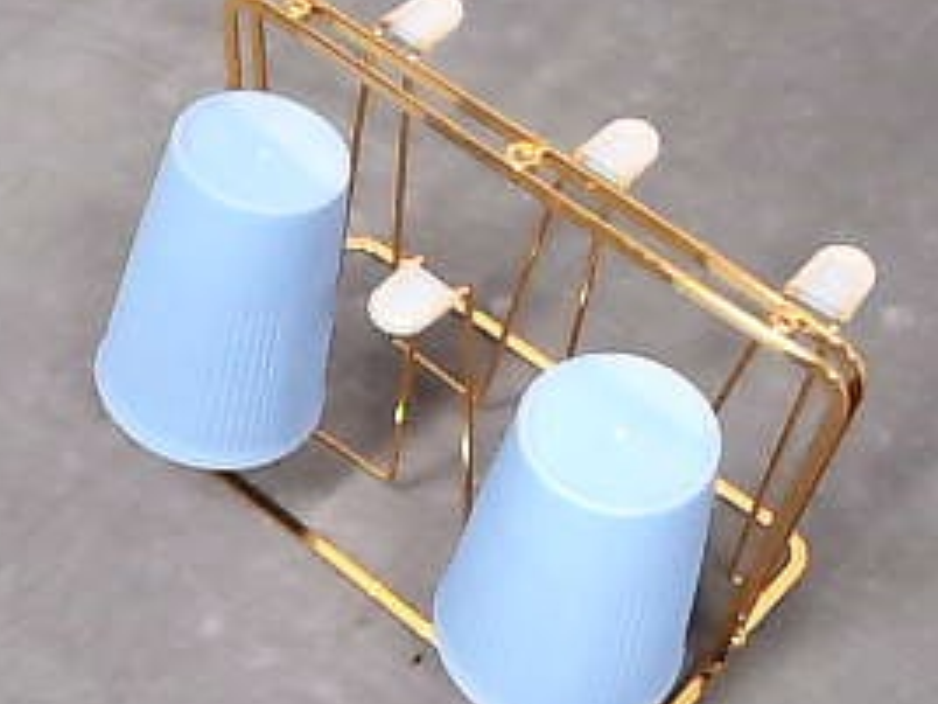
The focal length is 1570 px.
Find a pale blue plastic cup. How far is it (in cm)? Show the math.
Position in the image: (222, 323)
Opposite edges: (182, 460), (300, 107)
Size in pixels = √((300 − 182)² + (460 − 107)²) = 372 px
Actual size ≈ 11.9 cm
Distance from the camera = focal length × actual size / size in pixels = 1570 × 11.9 / 372 = 50.2 cm
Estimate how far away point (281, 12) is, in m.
0.471
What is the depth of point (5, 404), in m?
0.603
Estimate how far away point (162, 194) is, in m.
0.464
